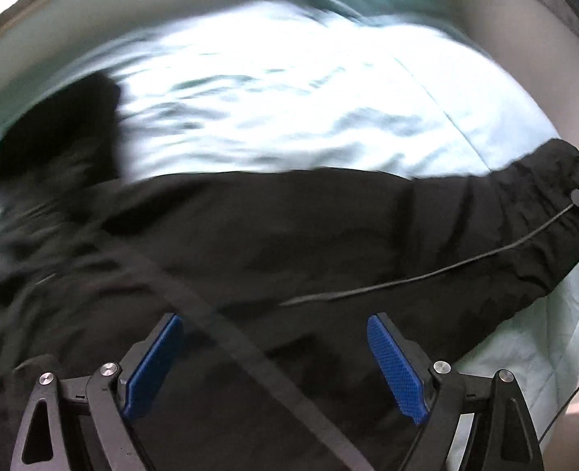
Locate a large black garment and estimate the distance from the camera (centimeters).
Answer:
(242,232), 23.3 centimeters

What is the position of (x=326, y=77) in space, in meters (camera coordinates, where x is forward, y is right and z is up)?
(0.349, 0.063, 0.258)

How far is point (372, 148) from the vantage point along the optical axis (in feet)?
1.037

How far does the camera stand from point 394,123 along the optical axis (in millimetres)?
327

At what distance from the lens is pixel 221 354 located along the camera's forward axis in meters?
0.189

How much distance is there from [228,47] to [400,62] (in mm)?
316

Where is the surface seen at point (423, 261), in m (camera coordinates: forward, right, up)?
(0.249, 0.149, -0.028)

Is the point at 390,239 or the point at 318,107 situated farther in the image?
the point at 318,107

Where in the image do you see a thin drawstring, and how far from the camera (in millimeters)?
(446,269), 246 millimeters

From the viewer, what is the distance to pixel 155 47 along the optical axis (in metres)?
0.319

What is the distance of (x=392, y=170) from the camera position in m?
0.308

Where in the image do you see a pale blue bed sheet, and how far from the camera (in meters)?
(283, 102), 0.326 meters

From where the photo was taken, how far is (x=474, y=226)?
26.9cm

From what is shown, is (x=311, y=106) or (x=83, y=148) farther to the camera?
(x=311, y=106)

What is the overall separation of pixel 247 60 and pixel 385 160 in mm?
282

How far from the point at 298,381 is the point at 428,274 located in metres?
0.174

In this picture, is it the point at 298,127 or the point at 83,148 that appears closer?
the point at 83,148

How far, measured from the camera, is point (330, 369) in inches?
7.50

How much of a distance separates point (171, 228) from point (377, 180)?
0.236 metres

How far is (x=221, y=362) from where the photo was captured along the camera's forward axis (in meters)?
0.187

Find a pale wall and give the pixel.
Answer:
(527, 49)
